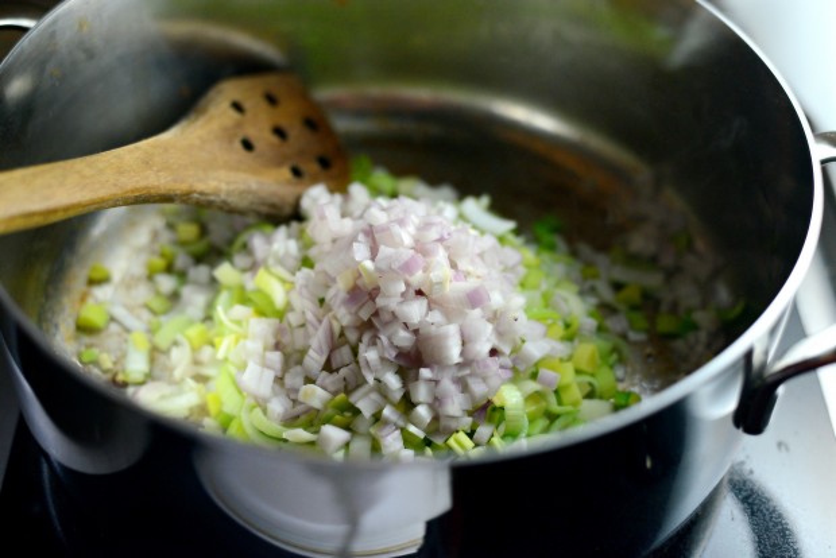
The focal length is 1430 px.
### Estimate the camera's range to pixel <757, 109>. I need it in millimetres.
446

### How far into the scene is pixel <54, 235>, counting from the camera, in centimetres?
46.1

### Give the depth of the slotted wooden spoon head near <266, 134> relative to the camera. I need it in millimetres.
489

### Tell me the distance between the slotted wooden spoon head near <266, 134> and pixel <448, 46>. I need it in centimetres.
7.5

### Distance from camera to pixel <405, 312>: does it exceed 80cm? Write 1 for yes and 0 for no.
0

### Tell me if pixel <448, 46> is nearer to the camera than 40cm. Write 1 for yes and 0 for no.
0

